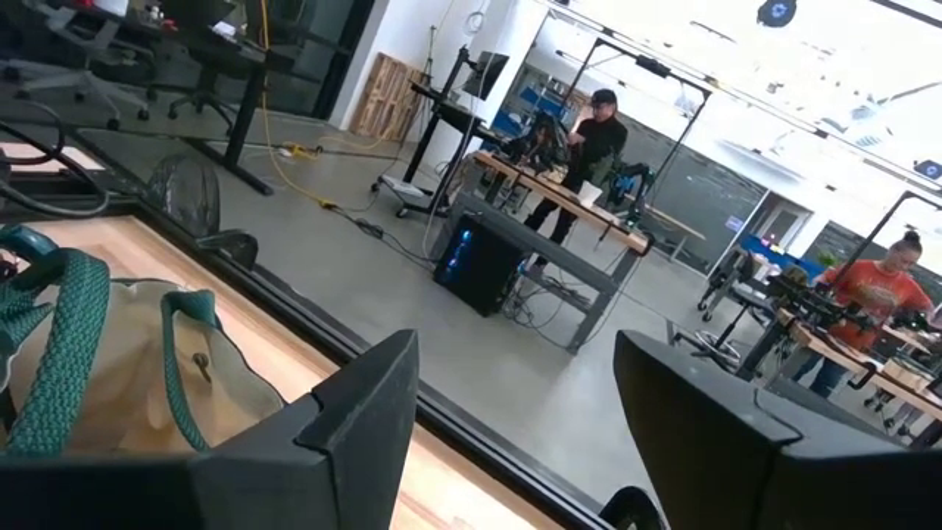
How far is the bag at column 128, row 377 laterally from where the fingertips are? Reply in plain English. Something like 223 millimeters left.
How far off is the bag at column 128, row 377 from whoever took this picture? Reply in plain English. Somewhere near 285 millimeters.
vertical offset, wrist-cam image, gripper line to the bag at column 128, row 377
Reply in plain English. 108 millimeters down in the tool frame.
